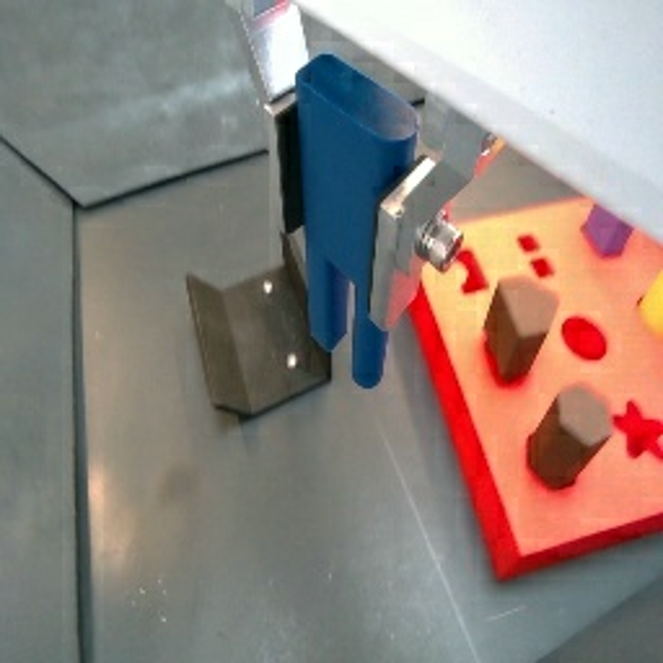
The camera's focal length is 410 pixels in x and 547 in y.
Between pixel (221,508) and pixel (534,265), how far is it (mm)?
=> 317 millimetres or so.
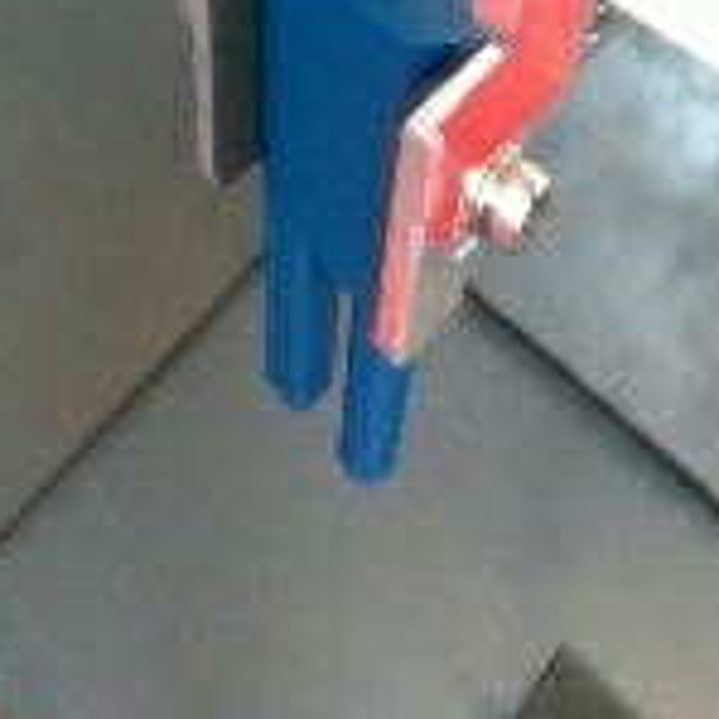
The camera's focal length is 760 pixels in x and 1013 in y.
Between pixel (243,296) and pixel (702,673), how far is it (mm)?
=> 260 millimetres or so.
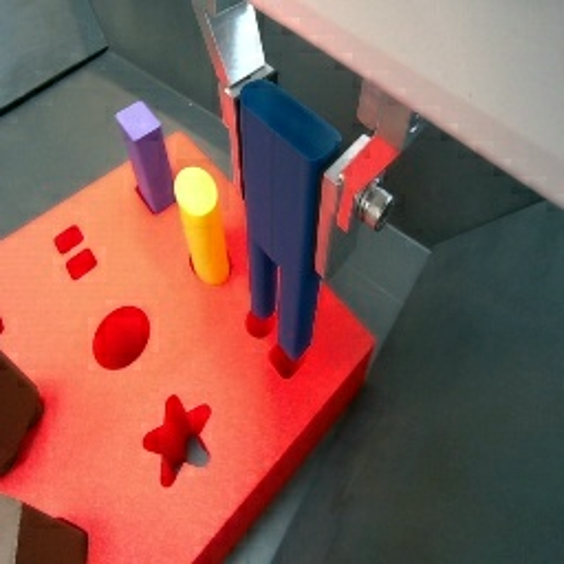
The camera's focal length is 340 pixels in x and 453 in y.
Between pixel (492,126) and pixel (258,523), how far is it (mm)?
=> 203 millimetres or so.
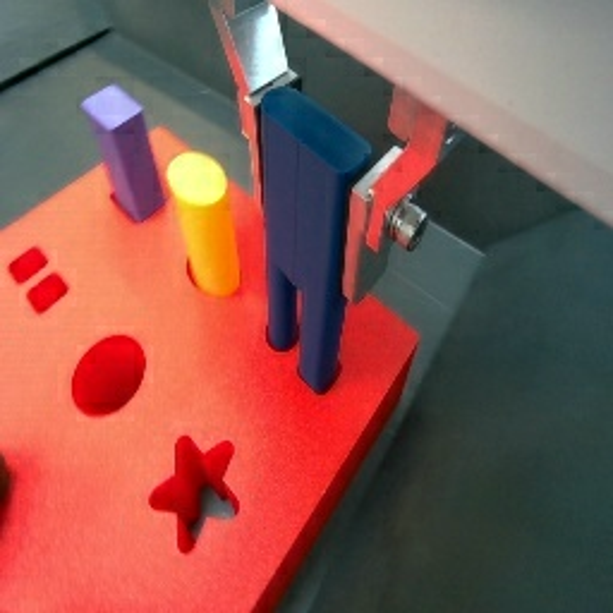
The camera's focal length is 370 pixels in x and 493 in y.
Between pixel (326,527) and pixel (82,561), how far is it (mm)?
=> 113 millimetres or so.
